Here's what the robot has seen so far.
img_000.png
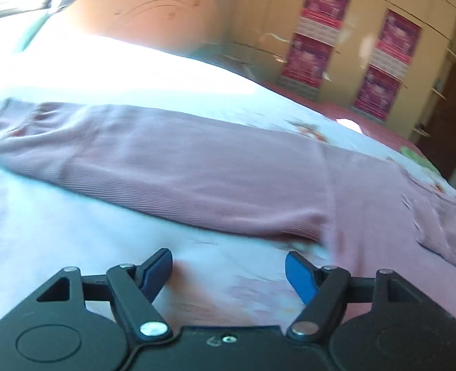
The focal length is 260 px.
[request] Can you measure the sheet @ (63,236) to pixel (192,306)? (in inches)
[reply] About 3.7in
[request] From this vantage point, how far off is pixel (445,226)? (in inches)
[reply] About 10.6in
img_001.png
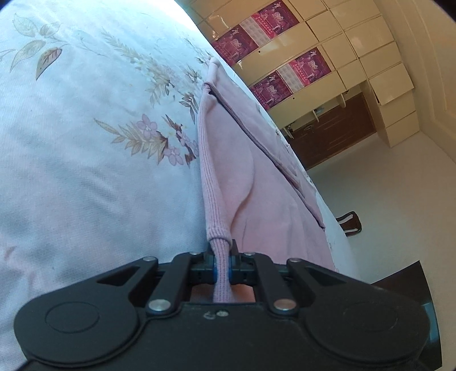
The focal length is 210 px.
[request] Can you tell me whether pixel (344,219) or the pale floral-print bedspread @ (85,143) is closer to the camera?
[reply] The pale floral-print bedspread @ (85,143)
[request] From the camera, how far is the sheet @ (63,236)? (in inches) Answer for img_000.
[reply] About 5.5in
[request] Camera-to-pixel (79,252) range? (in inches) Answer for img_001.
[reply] About 3.2in
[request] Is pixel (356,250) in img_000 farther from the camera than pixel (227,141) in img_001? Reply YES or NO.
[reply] NO
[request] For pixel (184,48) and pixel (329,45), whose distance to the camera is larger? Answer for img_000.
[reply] Pixel (329,45)
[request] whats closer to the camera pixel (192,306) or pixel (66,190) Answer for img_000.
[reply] Pixel (192,306)
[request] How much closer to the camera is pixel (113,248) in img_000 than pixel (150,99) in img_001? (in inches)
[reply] 1.6in
